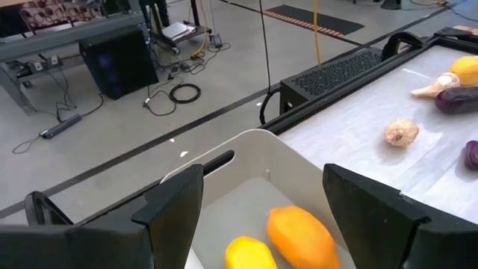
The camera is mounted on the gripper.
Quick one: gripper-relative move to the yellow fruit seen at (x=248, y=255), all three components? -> To get to the yellow fruit seen at (x=248, y=255): 0.4 cm left, 12.2 cm down and 7.5 cm forward.
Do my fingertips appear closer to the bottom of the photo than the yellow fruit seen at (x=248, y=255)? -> No.
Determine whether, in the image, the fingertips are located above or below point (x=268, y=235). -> In the image, the fingertips are above point (x=268, y=235).
